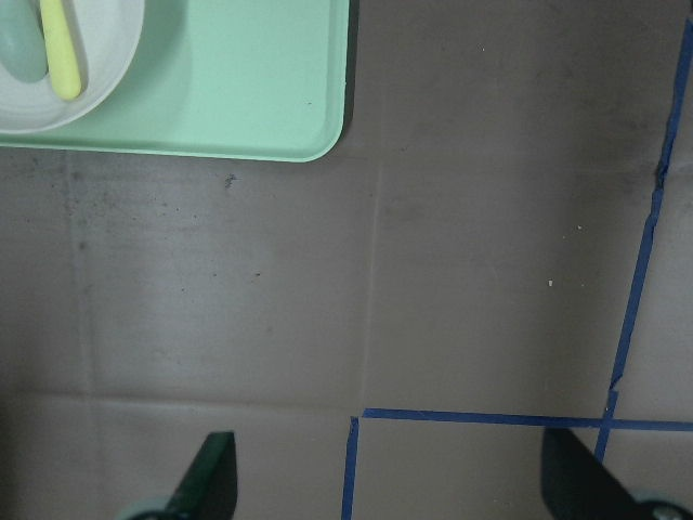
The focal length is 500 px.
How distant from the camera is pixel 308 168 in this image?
1.326ft

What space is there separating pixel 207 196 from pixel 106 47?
0.131m

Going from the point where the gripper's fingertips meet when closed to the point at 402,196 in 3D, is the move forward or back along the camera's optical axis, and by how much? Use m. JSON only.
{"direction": "forward", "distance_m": 0.250}

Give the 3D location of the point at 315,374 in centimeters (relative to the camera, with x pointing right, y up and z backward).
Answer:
(-2.9, -10.1, -45.2)

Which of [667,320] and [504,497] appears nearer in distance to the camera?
[667,320]

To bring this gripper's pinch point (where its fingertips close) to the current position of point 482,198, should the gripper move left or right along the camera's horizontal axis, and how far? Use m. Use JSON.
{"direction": "right", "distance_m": 0.098}

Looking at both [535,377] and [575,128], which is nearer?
[575,128]

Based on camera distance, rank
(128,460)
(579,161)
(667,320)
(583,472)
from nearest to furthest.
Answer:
1. (583,472)
2. (579,161)
3. (667,320)
4. (128,460)

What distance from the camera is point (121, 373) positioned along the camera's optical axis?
1.481ft

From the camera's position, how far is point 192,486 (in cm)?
11.6

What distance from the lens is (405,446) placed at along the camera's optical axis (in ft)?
1.548

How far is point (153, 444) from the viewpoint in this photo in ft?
1.544

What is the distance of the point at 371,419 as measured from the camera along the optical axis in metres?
0.464

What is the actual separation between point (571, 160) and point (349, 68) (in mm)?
191

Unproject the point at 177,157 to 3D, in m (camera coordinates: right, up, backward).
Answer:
(-0.136, 0.083, -0.402)

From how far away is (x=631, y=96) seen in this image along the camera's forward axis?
0.389 m

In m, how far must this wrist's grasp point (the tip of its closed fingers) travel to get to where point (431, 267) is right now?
0.277

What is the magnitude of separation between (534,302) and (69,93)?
1.342ft

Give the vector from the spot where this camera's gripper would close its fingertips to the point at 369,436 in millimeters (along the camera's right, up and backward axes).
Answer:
(8, -105, -308)

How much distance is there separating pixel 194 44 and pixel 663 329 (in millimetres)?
456

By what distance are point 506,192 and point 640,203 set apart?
11.1 cm

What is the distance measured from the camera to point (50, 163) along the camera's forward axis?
0.402 metres

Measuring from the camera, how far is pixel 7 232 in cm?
41.7

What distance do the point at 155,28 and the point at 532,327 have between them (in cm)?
39.0

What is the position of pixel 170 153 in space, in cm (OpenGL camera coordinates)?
(-13.8, 8.5, -39.2)

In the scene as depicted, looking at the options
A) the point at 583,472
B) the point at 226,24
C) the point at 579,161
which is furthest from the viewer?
the point at 579,161

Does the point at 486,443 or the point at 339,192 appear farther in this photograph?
the point at 486,443
